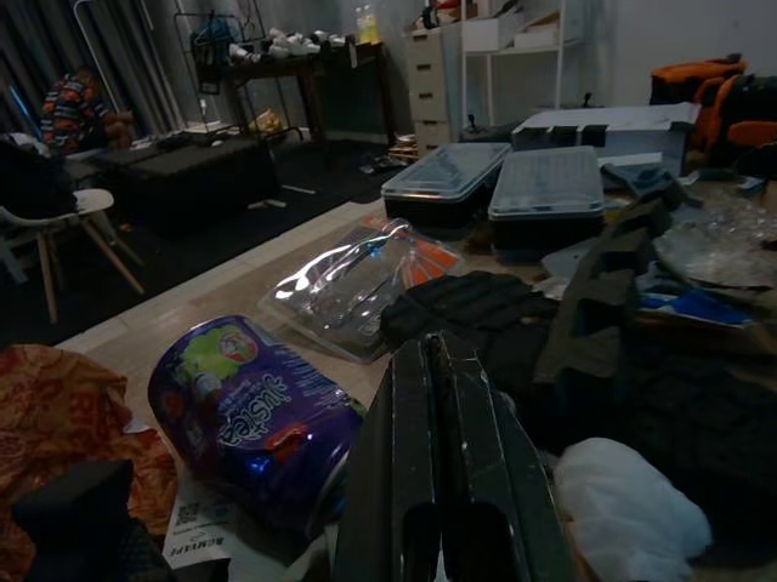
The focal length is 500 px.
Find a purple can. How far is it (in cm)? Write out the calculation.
Position in the image: (249, 414)
Opposite edges: (217, 484), (304, 359)
Apparent size = sqrt((304 - 217)^2 + (484 - 359)^2) = 152 px
Real size ≈ 6.8 cm
Depth = focal length * real size / apparent size = 500 * 6.8 / 152 = 22.4 cm
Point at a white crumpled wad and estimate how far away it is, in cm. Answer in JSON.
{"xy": [625, 497], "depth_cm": 15.7}
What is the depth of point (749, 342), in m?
0.264
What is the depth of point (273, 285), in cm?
42.2
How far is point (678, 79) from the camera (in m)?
0.518
